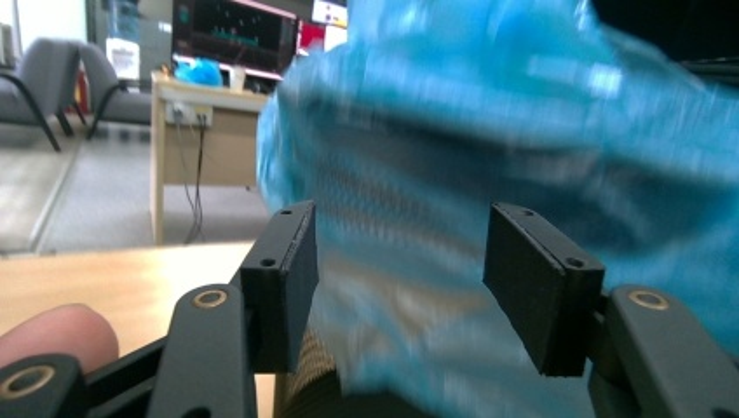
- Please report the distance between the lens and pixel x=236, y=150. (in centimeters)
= 163.3
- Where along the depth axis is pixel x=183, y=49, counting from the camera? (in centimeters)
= 175.2
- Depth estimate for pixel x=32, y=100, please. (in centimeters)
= 253.3
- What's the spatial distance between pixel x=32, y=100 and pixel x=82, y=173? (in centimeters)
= 69.3
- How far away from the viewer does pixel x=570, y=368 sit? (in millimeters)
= 76
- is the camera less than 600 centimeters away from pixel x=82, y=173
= Yes
